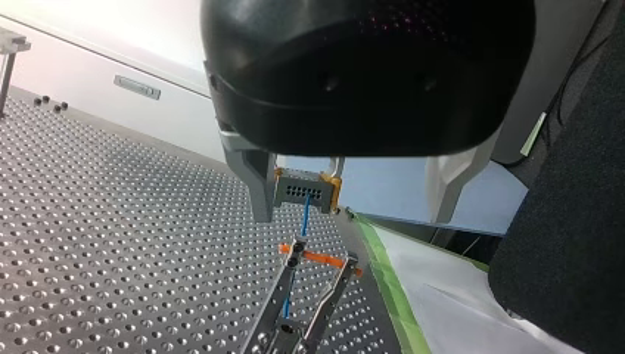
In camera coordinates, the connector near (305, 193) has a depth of 14 inches.
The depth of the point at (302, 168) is 38 inches.
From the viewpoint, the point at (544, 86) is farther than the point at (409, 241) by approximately 15 inches.
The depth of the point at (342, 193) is 37 inches.
